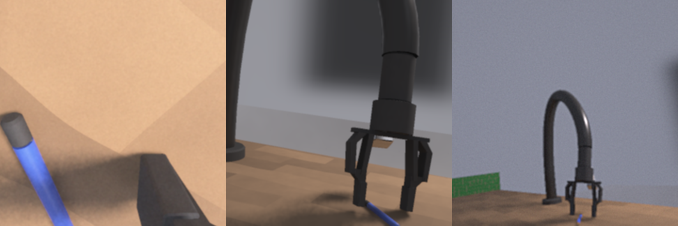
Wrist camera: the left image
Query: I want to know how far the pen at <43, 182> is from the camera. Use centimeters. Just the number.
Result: 9.8
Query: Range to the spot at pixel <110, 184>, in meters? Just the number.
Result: 0.108
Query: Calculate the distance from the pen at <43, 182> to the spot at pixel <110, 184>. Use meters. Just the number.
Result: 0.028
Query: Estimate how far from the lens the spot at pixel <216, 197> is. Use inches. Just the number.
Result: 4.4
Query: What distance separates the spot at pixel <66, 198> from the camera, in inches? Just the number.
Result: 4.5
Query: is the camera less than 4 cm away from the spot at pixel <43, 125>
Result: no
